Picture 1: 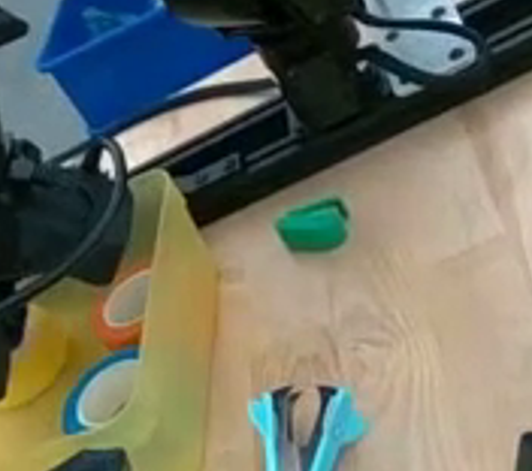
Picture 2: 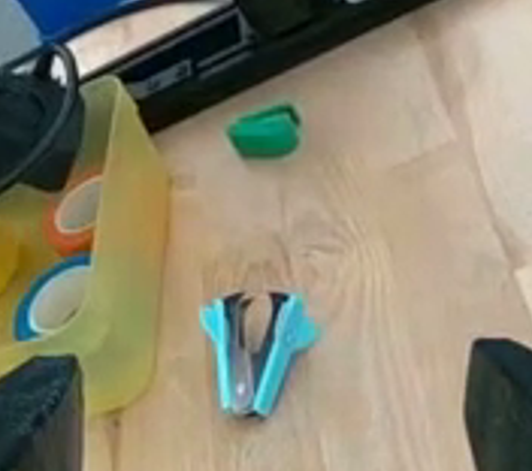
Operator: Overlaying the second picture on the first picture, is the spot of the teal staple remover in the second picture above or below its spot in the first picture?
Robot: above
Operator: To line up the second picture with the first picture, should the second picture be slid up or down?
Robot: down
